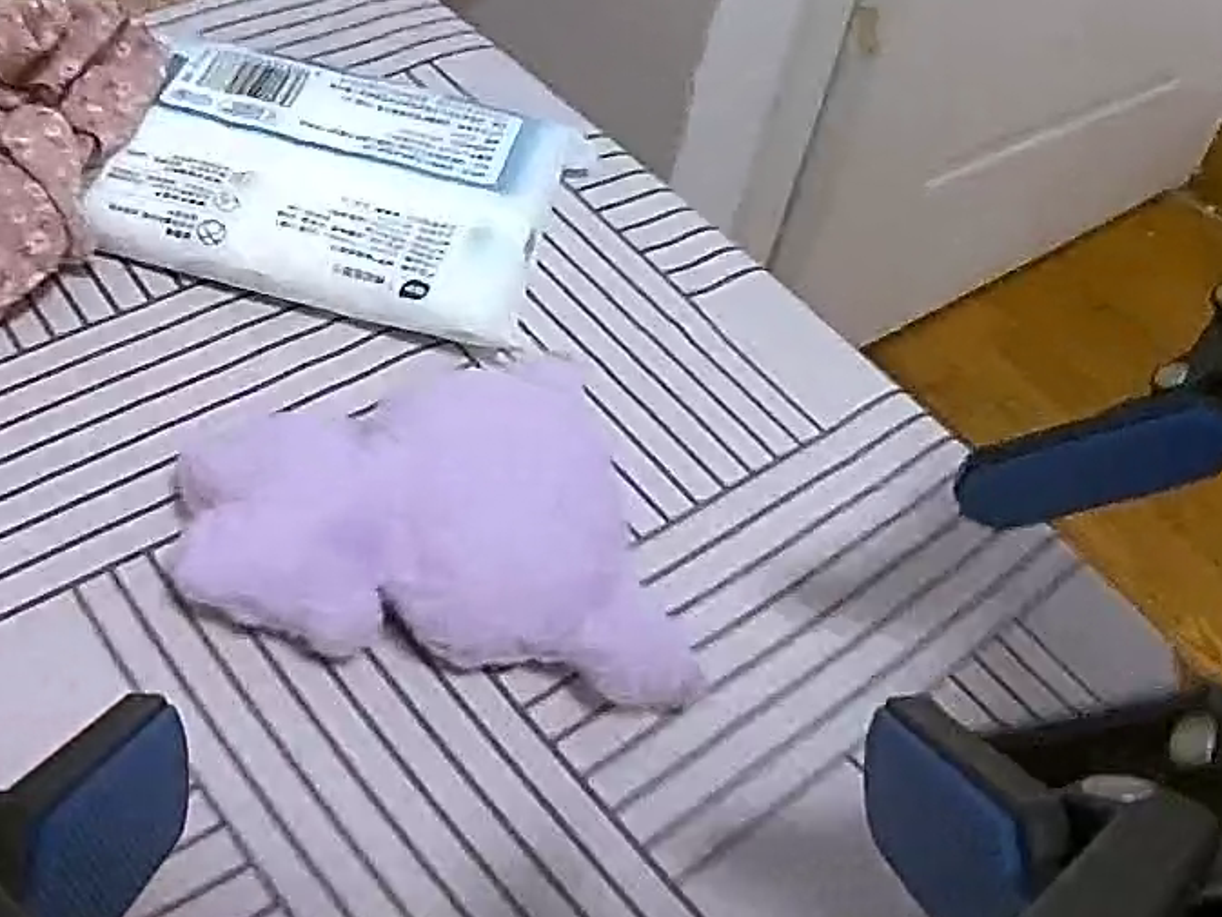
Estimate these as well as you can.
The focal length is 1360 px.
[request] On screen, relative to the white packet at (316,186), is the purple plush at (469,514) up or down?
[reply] down
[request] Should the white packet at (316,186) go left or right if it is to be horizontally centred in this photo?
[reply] right
